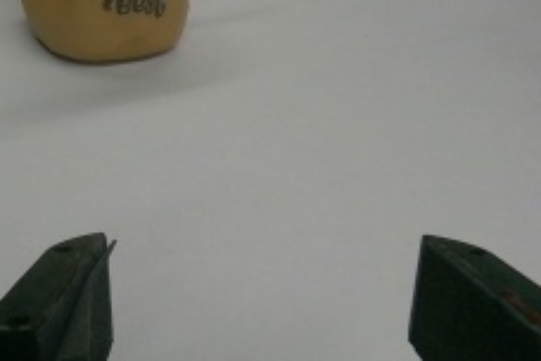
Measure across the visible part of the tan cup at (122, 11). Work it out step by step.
Actual size: about 8.0 cm
Opposite edges: (24, 11), (186, 11)
Size in the image = 186 - 24 = 162 px
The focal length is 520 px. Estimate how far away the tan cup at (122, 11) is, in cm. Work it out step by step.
Depth = focal length * actual size / size in the image = 520 * 8.0 / 162 = 25.7 cm
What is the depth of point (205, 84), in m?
0.272
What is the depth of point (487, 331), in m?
0.078
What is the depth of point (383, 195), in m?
0.240
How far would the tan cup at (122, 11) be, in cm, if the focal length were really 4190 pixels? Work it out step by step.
Depth = focal length * actual size / size in the image = 4190 * 8.0 / 162 = 206.9 cm
